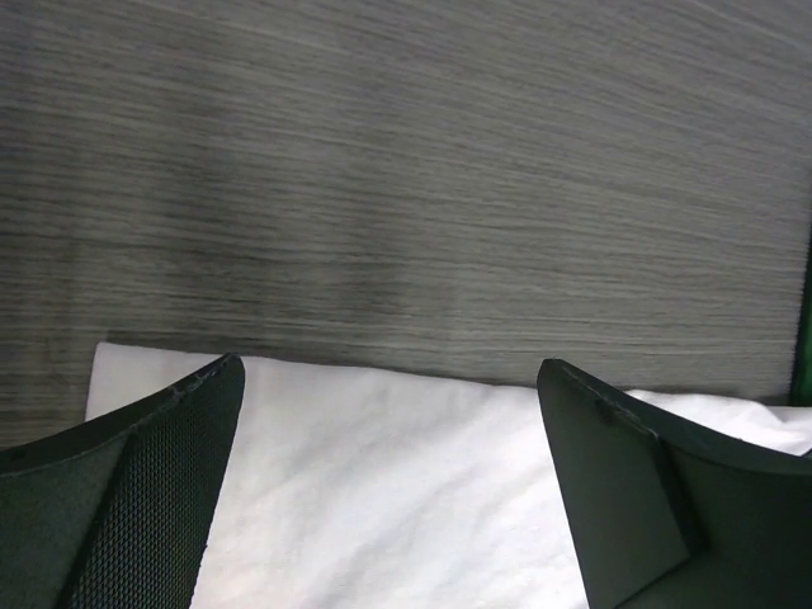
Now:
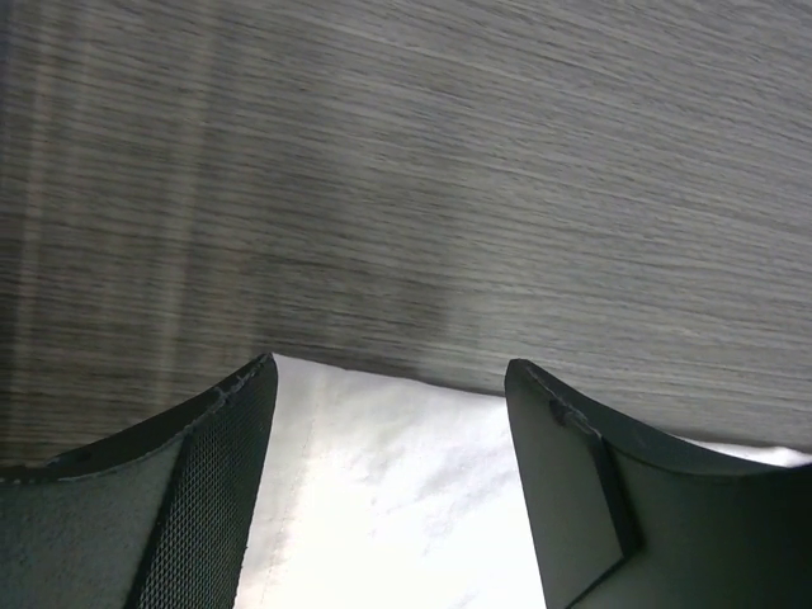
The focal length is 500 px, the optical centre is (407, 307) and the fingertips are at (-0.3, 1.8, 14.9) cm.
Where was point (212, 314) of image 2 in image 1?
[30, 306]
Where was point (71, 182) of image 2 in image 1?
out of view
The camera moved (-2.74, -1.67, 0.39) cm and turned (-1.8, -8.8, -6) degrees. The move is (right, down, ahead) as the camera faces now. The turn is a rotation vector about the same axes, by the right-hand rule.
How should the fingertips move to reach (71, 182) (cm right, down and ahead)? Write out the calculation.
Match in image 1: out of view, so can't triangulate
Estimated depth ~ 14.3 cm
Right of the camera = (x - centre x) * depth / focal length = (71 - 407) * 14.3 / 500 = -9.6 cm
Down from the camera = (y - centre y) * depth / focal length = (182 - 307) * 14.3 / 500 = -3.6 cm
Offset = (right, down, depth) - fingertips = (-9.6, -3.6, 14.3) - (-0.3, 1.8, 14.9) = (-9.3, -5.4, -0.6) cm
Is that point where the fingertips would close? no
